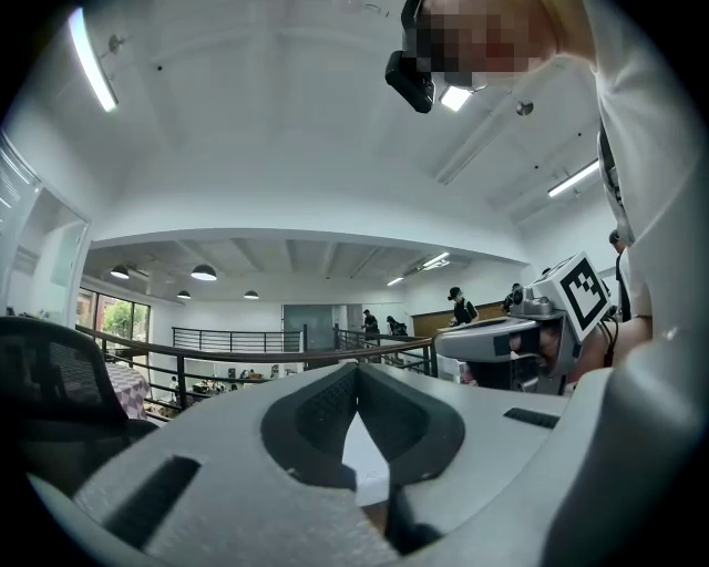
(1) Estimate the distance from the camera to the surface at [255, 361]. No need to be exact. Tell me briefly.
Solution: The scene depth at the surface at [255, 361] is 1.2 metres.
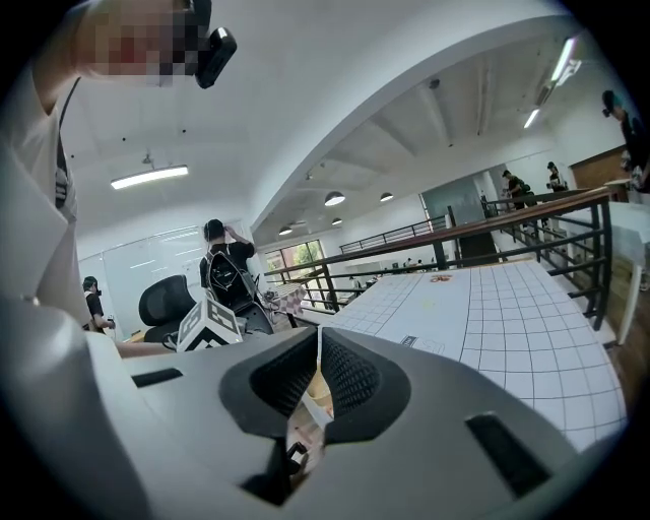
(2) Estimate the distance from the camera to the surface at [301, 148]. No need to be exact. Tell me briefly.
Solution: The scene depth at the surface at [301, 148] is 1.6 metres.
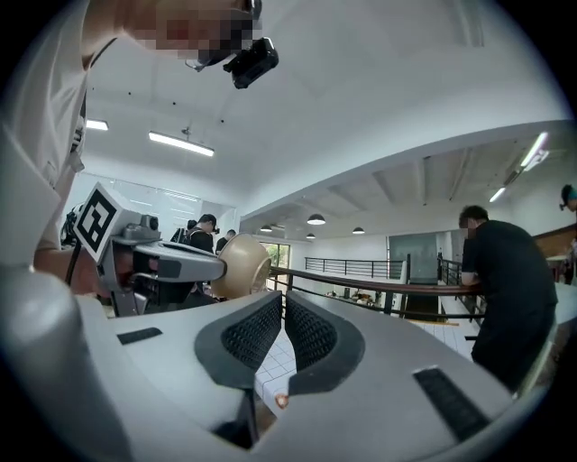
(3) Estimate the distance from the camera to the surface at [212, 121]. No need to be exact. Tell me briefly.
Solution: The scene depth at the surface at [212, 121] is 2.2 metres.
